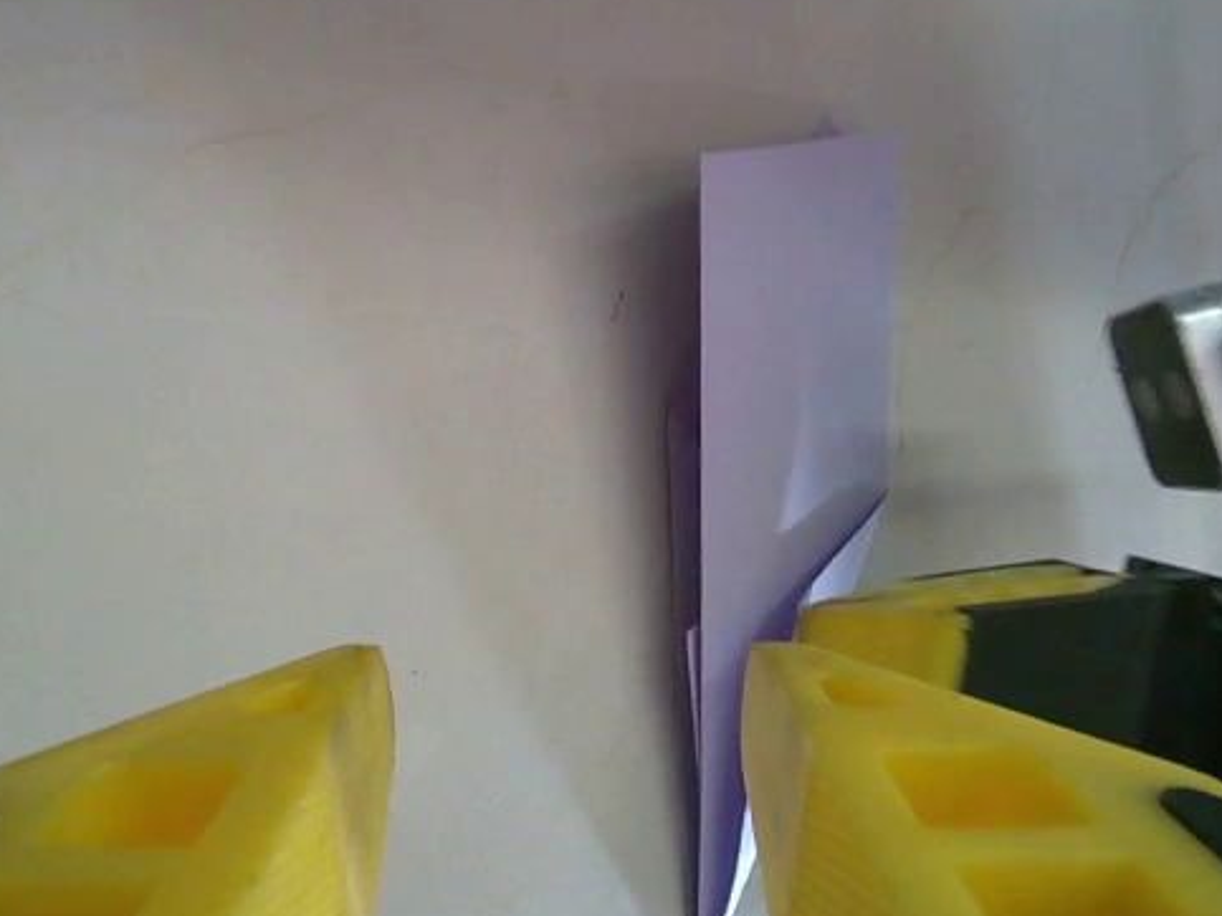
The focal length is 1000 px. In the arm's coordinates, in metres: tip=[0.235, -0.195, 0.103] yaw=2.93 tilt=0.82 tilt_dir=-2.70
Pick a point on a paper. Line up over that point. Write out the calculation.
Paper: pixel (777, 428)
Spot straight below the gripper: (212, 547)
Error right in the image ≈ 0.124 m
Error up in the image ≈ 0.011 m
Image right, in the arm's axes = (cos(yaw), sin(yaw)) = (cos(2.93), sin(2.93)) = (-0.978, 0.210)
Image up, in the arm's axes = (-sin(yaw), cos(yaw)) = (-0.210, -0.978)
Move = error right × image right + error up × image up = 0.124 × (-0.978, 0.210) + 0.011 × (-0.210, -0.978) = (-0.124, 0.015) m
New position = tip + move = (0.235, -0.195) + (-0.124, 0.015) = (0.111, -0.180) m
Length of the move = √((-0.124)² + 0.015²) = 0.125 m
Lined up before the move (within 0.02 m)? 0.125 ≥ 0.02, so no
